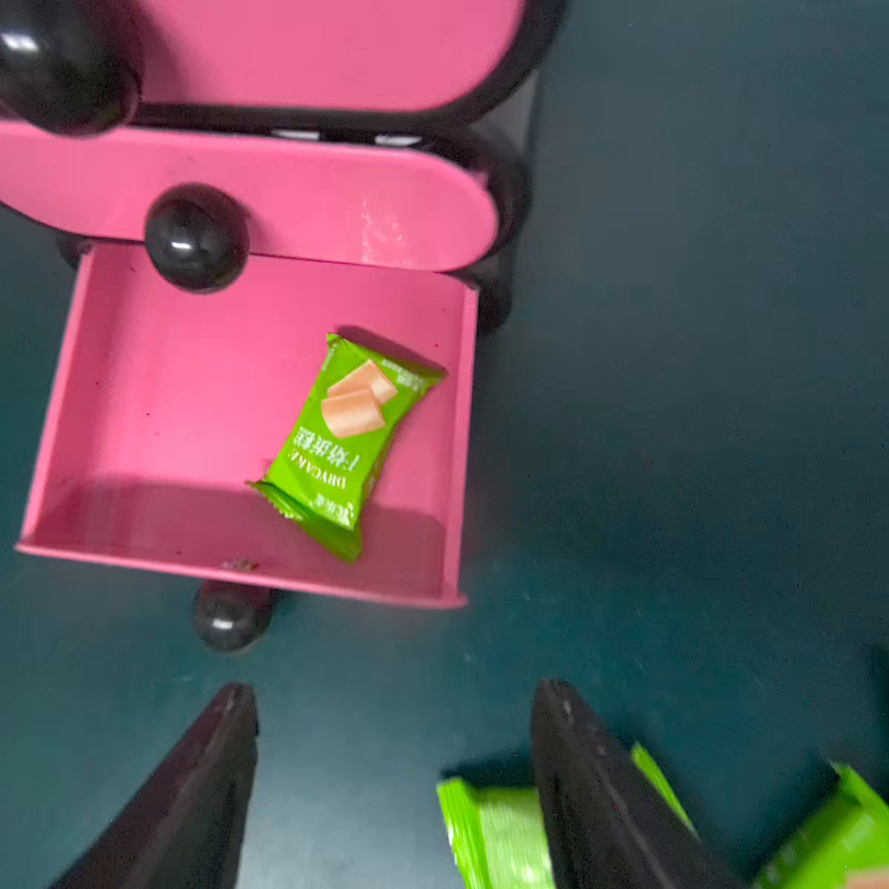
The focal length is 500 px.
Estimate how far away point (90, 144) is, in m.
0.151
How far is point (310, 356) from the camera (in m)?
0.238
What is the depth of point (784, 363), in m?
0.226
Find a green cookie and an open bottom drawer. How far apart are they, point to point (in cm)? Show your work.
Green cookie: pixel (345, 442), depth ≈ 21.2 cm
Open bottom drawer: pixel (158, 401), depth ≈ 24.1 cm
Gap across the image ≈ 9.4 cm
Depth gap = 24.1 - 21.2 = 2.9 cm
Distance = √(gap across the image² + depth gap²) = √(9.4² + 2.9²) = 9.8 cm
